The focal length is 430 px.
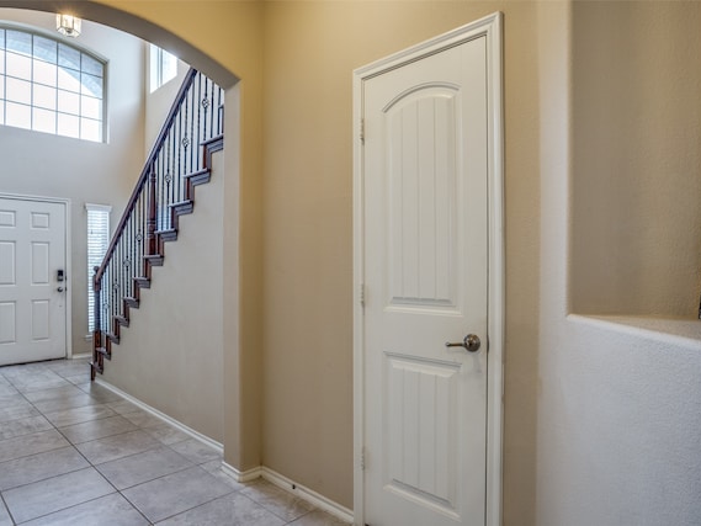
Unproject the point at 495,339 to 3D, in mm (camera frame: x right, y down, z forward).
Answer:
(549, 288, 1616)

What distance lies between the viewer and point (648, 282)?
1267mm

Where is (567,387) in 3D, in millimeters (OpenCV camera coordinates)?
(659, 378, 1300)

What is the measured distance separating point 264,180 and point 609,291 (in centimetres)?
196

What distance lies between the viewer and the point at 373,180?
6.63 feet

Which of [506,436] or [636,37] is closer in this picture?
[636,37]

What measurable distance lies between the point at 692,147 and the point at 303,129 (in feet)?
5.74

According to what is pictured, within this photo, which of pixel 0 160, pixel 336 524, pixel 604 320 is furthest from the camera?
pixel 0 160

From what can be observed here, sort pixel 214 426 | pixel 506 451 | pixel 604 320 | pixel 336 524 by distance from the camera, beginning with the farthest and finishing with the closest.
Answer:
pixel 214 426
pixel 336 524
pixel 506 451
pixel 604 320

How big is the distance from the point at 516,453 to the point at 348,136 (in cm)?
158

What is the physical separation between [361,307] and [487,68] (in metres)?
1.15

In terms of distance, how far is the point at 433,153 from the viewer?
71.0 inches

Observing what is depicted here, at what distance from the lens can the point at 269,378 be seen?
2.61 m

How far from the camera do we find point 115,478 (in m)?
2.58

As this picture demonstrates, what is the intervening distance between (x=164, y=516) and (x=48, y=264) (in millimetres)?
4899

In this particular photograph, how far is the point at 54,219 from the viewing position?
5.79 meters

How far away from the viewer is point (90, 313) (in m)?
6.17

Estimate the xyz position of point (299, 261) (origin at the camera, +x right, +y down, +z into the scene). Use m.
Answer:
(-0.28, -0.01, 2.40)

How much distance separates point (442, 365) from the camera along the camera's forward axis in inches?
70.0

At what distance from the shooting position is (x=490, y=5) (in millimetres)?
1635

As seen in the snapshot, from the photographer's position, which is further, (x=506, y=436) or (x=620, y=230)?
(x=506, y=436)

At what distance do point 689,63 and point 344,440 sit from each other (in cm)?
201

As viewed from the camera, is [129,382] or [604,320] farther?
[129,382]
